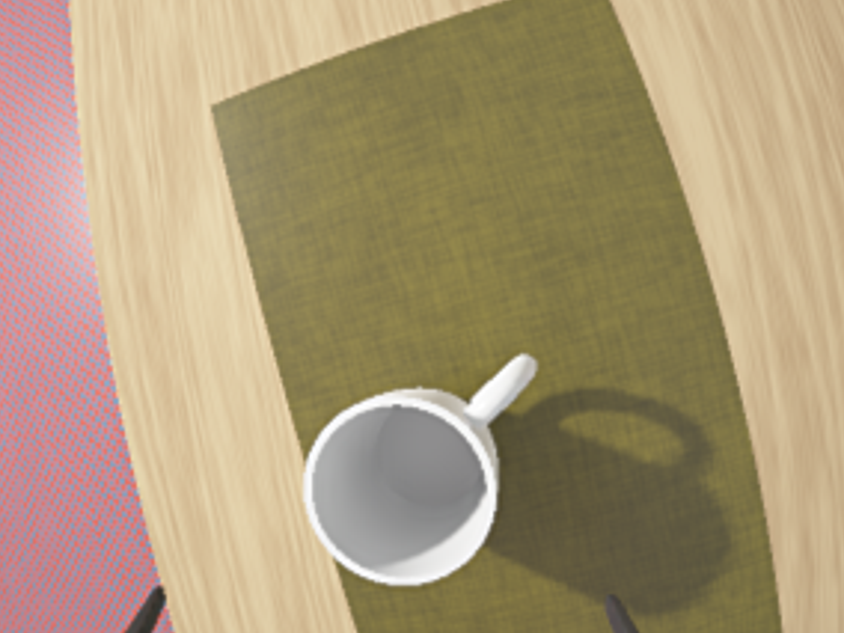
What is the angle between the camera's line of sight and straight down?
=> 9°
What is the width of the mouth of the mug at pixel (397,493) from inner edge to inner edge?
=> 6.7 centimeters
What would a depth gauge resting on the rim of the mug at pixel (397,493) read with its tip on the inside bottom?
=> 8.8 centimeters
